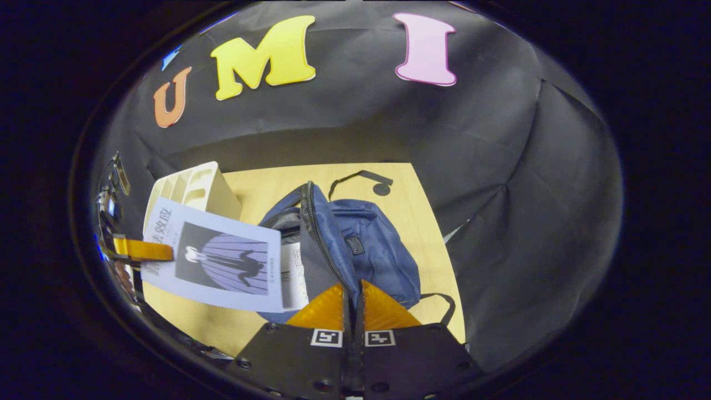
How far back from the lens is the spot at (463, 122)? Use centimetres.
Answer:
Approx. 42.9 cm
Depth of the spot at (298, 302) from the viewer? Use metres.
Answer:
Approx. 0.341 m
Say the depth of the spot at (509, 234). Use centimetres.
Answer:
Approx. 56.9 cm
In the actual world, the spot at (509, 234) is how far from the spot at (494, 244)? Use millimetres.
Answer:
Approx. 108 mm
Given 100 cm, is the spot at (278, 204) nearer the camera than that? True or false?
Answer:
True
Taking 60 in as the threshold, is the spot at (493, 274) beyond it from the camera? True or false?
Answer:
False
